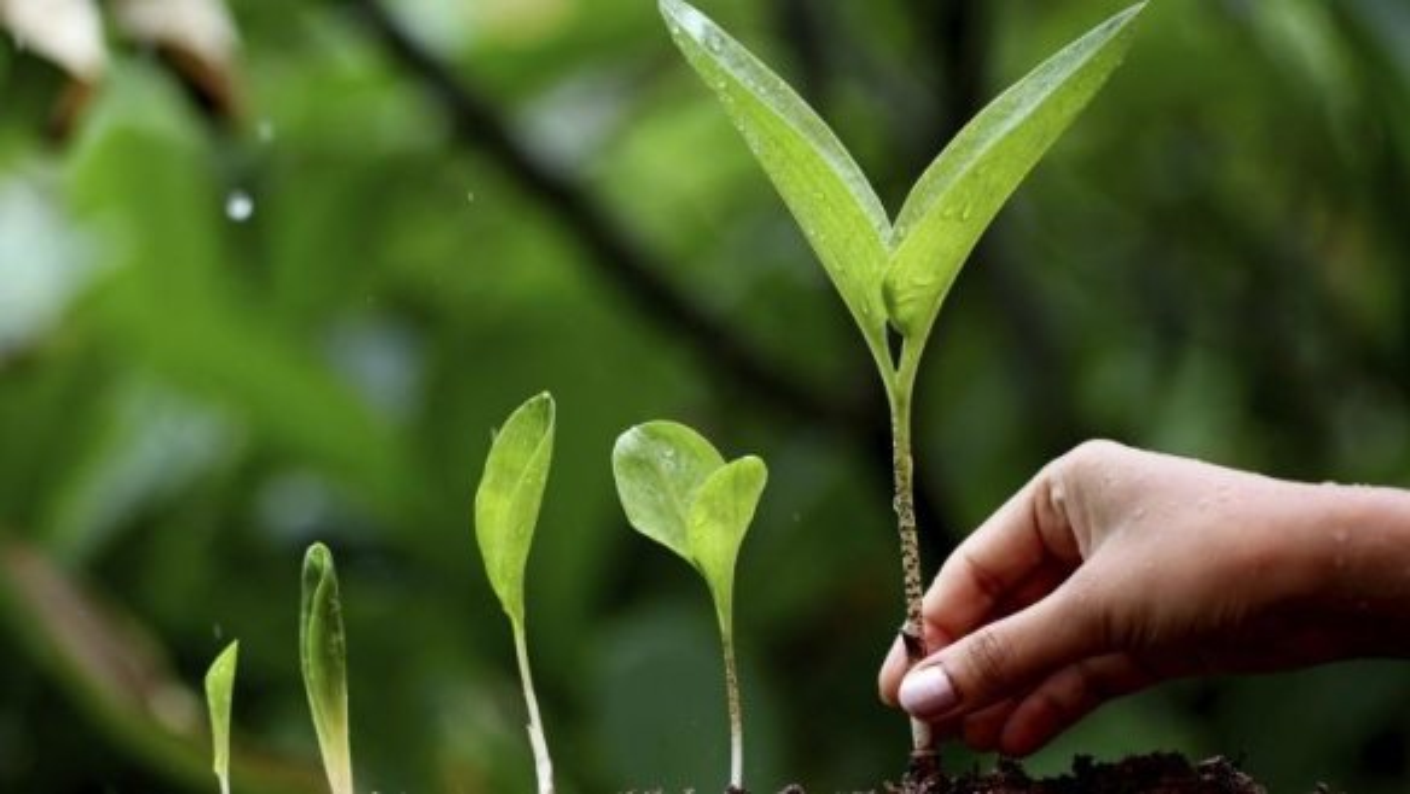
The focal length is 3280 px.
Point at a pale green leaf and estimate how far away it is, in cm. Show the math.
Location: (515, 498)
Edges: (505, 611), (529, 399)
Apparent span = √((529 − 505)² + (611 − 399)²) = 213 px
Physical span ≈ 4.9 cm
Depth = focal length × physical span / apparent span = 3280 × 4.9 / 213 = 75.5 cm
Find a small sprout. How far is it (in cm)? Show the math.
Location: (694, 524)
Edges: (665, 423), (742, 790)
Apparent span = √((742 − 665)² + (790 − 423)²) = 375 px
Physical span ≈ 8.7 cm
Depth = focal length × physical span / apparent span = 3280 × 8.7 / 375 = 76.1 cm
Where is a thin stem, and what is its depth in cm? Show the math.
Location: (906, 532)
Edges: (901, 353), (916, 763)
Apparent span = √((916 − 901)² + (763 − 353)²) = 410 px
Physical span ≈ 9.2 cm
Depth = focal length × physical span / apparent span = 3280 × 9.2 / 410 = 73.6 cm
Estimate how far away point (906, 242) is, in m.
0.71
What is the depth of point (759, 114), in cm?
69.9
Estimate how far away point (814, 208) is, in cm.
71.5
